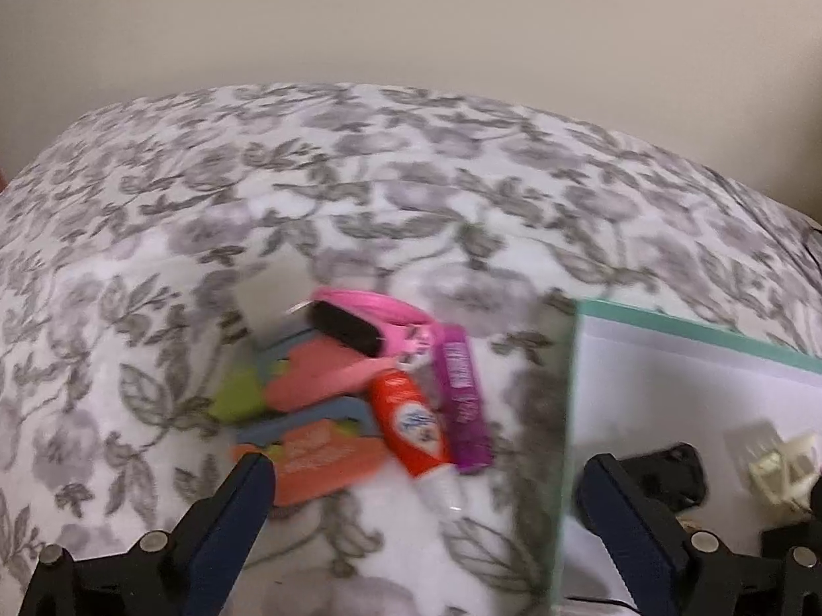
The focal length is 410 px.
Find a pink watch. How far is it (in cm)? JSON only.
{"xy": [362, 322], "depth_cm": 19.0}
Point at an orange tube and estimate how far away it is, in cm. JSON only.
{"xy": [411, 428], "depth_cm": 18.3}
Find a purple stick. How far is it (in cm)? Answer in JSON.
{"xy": [461, 408], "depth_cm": 19.9}
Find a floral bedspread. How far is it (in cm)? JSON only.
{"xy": [362, 176], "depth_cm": 31.0}
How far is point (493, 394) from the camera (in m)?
0.215
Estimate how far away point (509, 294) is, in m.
0.250
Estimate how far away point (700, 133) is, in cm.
37.3
